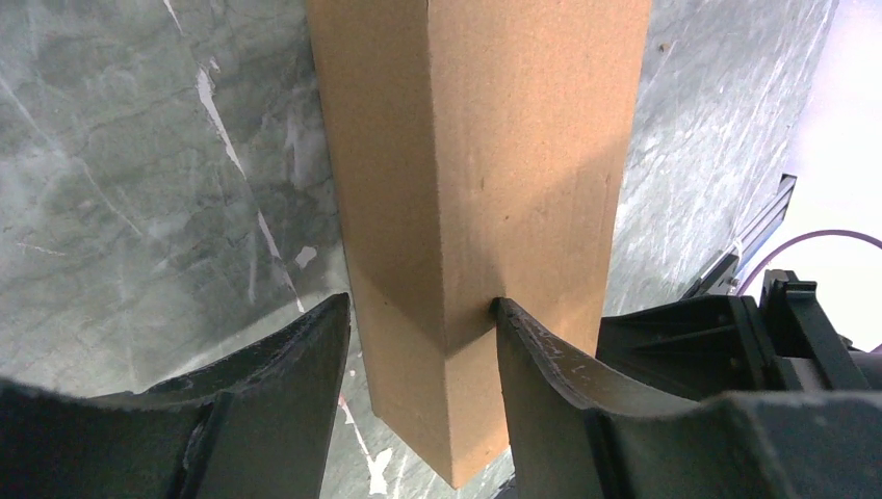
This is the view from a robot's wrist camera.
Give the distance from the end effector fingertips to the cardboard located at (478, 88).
roughly 73 millimetres
